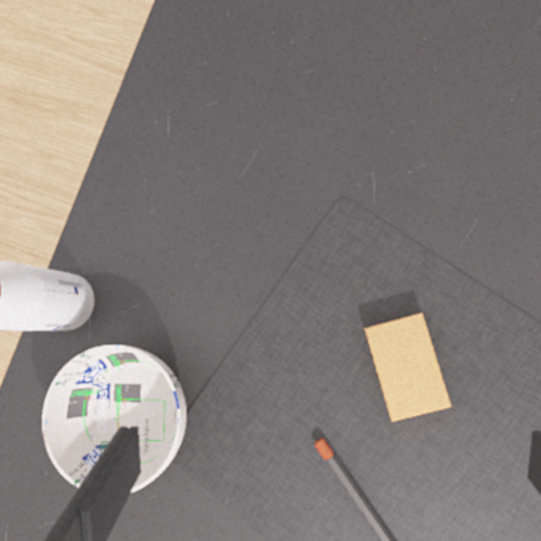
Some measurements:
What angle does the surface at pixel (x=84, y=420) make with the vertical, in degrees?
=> 37
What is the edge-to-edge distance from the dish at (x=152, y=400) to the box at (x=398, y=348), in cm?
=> 13.9
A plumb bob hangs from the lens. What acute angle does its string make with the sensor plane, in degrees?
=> 78
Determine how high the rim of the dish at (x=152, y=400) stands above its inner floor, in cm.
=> 4.0
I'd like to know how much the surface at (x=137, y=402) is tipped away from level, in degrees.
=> 0
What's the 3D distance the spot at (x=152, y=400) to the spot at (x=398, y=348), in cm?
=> 19.2
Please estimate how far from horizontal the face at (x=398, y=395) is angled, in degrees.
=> 0
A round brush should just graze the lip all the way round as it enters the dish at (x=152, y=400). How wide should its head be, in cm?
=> 9.9
